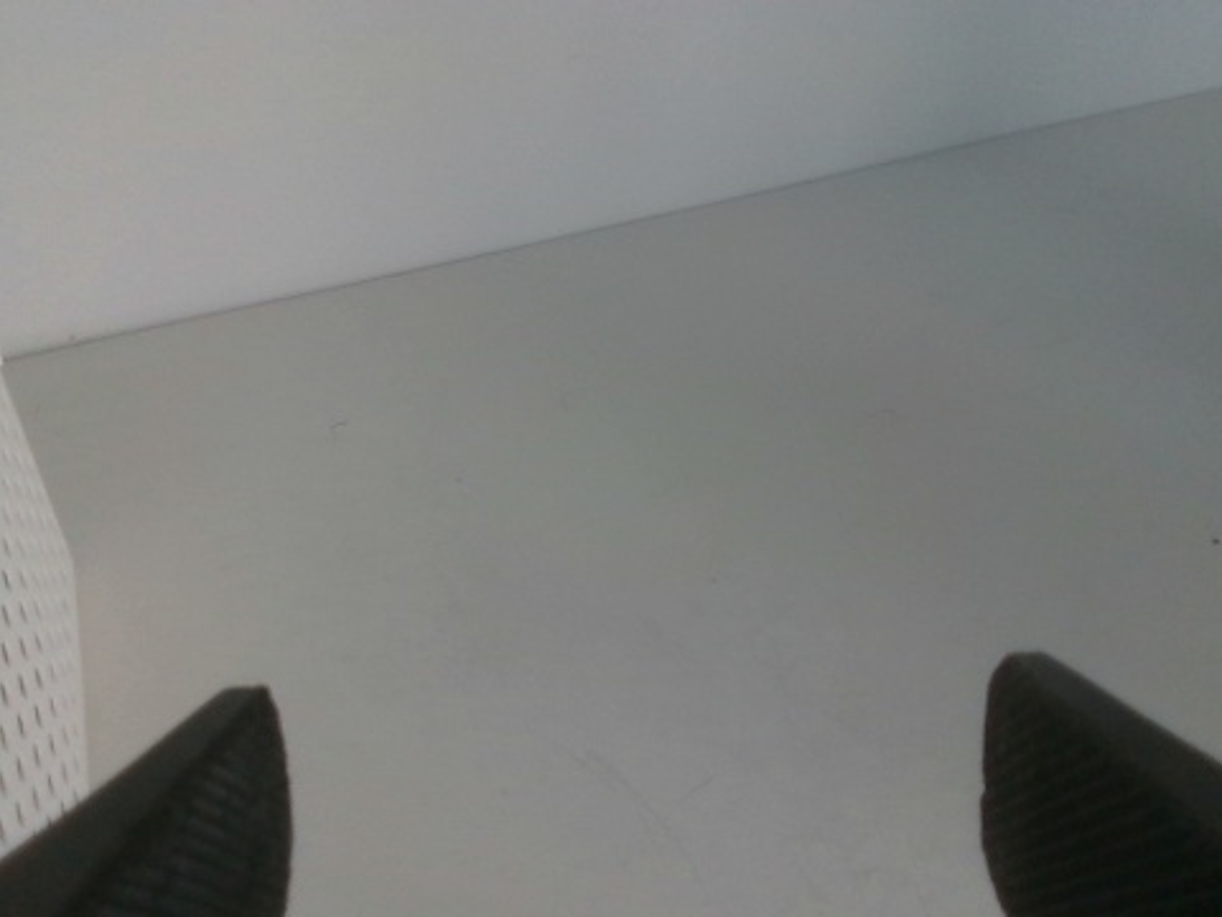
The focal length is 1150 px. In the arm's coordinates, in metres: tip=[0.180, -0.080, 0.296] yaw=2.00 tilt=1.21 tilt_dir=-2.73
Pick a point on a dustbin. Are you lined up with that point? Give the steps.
Dustbin: pixel (16, 587)
Where the gripper would land if lowered vertically: below the image
Offset right in the image: about -0.190 m
Offset up in the image: about 0.183 m
Image right, in the arm's axes = (cos(yaw), sin(yaw)) = (cos(2.00), sin(2.00)) = (-0.416, 0.909)
Image up, in the arm's axes = (-sin(yaw), cos(yaw)) = (-0.909, -0.416)
Move = offset right * image right + offset up * image up = -0.190 * (-0.416, 0.909) + 0.183 * (-0.909, -0.416) = (-0.087, -0.249) m
New position = tip + move = (0.180, -0.080) + (-0.087, -0.249) = (0.093, -0.329) m
Length of the move = sqrt((-0.087)^2 + (-0.249)^2) = 0.264 m
Lined up (within 0.02 m)? 0.264 >= 0.02, so no
